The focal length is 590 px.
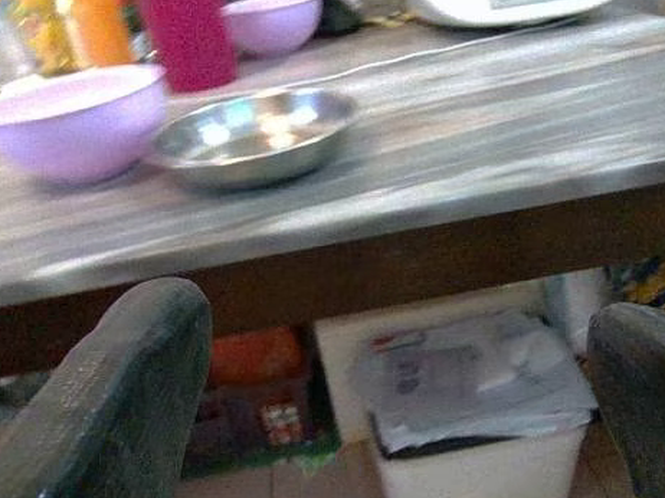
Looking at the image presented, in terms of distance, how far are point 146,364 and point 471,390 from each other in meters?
0.814

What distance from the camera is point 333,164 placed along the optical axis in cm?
41.2

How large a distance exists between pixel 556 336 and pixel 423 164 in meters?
0.606

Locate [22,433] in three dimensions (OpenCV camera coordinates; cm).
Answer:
(-3.3, 2.0, 6.2)

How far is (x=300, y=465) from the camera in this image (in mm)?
1069

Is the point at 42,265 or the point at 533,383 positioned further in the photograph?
the point at 533,383

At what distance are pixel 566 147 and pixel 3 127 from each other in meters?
0.380

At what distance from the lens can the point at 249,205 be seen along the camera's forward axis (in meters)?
0.375

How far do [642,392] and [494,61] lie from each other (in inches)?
22.33

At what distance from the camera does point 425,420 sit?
80.0 cm

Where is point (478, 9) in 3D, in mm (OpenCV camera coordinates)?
(167, -273, 668)

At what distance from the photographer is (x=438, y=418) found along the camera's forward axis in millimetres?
802

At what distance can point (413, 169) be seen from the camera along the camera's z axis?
38.8 cm

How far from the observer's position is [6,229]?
0.403m

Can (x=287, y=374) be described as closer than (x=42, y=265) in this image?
No

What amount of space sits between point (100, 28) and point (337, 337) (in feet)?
1.802

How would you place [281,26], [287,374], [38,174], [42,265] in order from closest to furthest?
1. [42,265]
2. [38,174]
3. [281,26]
4. [287,374]

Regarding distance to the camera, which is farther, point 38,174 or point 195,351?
point 38,174

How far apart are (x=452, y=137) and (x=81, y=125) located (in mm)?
260

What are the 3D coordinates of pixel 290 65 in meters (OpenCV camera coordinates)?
(-0.049, -0.216, 0.702)

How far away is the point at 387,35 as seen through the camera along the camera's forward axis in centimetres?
76.8

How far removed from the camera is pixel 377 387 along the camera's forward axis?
0.860 meters

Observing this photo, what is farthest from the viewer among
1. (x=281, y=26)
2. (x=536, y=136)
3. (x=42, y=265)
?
(x=281, y=26)
